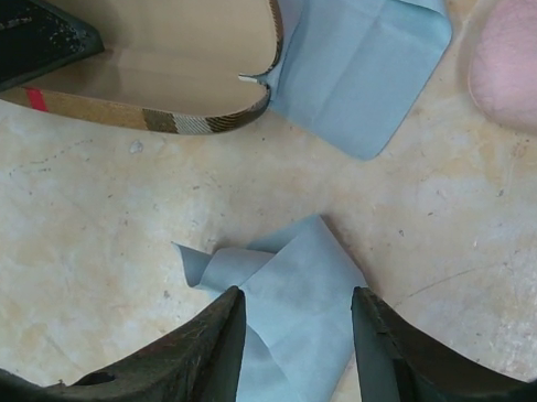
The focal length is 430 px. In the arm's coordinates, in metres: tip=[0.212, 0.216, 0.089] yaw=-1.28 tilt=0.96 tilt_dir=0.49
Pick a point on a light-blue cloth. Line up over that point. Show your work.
Light-blue cloth: pixel (367, 29)
Spot straight below the gripper: (337, 284)
Error right in the image ≈ 0.014 m
Error up in the image ≈ 0.131 m
Image right, in the arm's axes = (cos(yaw), sin(yaw)) = (cos(-1.28), sin(-1.28)) = (0.287, -0.958)
Image up, in the arm's axes = (-sin(yaw), cos(yaw)) = (0.958, 0.287)
Move = error right · image right + error up · image up = 0.014 · (0.287, -0.958) + 0.131 · (0.958, 0.287) = (0.130, 0.024) m
Goal = tip + move = (0.212, 0.216) + (0.130, 0.024) = (0.342, 0.240) m
Length of the move = √(0.130² + 0.024²) = 0.132 m
Lined up already (within 0.02 m)? 0.132 ≥ 0.02, so no
